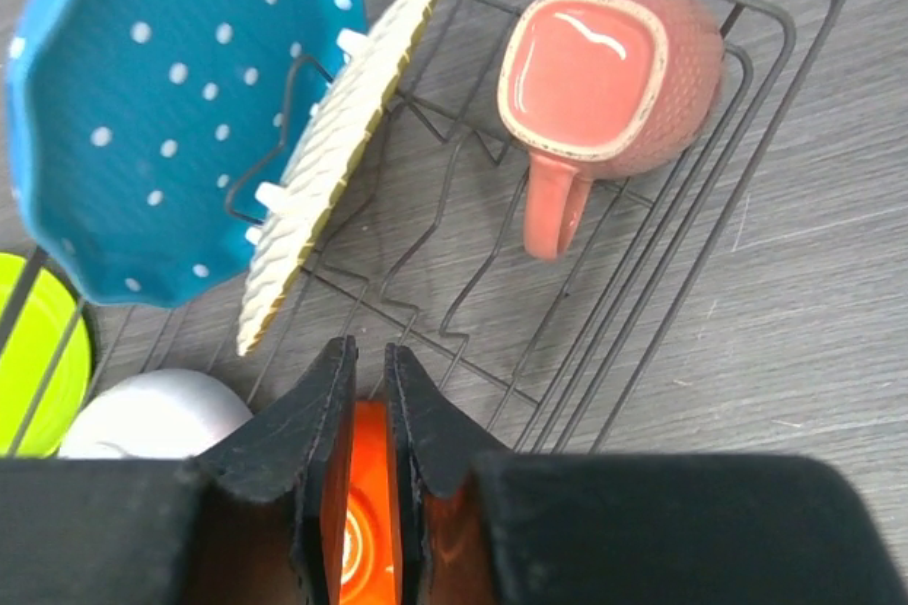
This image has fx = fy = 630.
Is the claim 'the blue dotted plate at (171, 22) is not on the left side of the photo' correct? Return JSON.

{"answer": "no"}

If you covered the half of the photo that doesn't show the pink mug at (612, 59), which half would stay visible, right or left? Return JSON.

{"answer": "right"}

